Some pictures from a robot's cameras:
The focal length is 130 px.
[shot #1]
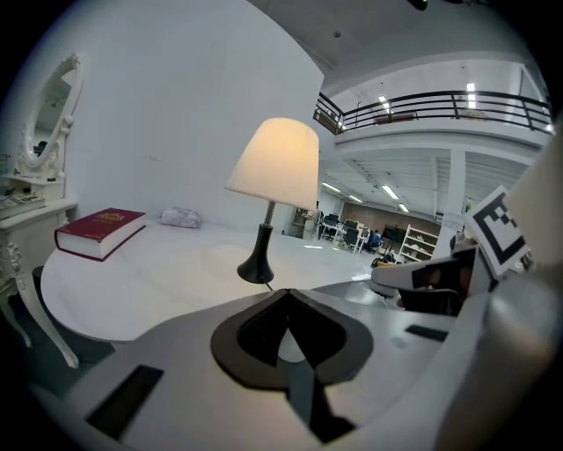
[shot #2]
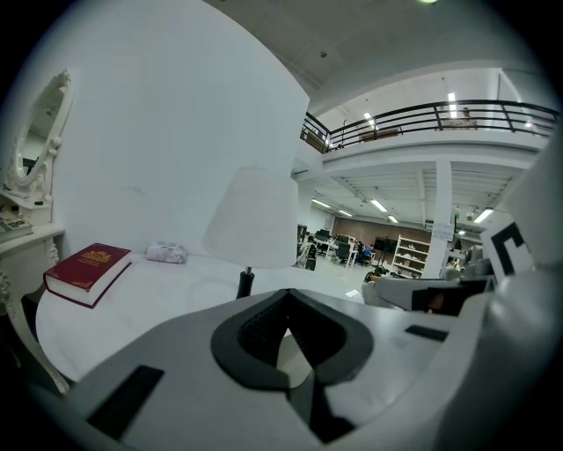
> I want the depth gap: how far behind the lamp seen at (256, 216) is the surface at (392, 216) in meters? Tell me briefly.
Roughly 4.26 m.
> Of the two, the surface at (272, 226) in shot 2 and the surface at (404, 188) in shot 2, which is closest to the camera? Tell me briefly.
The surface at (272, 226) in shot 2 is nearer the lens.
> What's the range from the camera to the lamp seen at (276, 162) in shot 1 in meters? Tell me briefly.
The camera is 0.22 m from the lamp seen at (276, 162) in shot 1.
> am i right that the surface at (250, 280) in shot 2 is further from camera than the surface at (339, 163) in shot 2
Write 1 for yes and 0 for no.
0
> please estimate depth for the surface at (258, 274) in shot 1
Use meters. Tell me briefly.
It's about 0.31 m away.
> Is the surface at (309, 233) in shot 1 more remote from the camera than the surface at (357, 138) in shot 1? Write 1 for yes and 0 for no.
1
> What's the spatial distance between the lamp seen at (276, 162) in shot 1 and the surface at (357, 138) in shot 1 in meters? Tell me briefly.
Straight line: 3.06 m.
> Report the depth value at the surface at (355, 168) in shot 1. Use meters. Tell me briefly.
It's roughly 3.28 m from the lens.
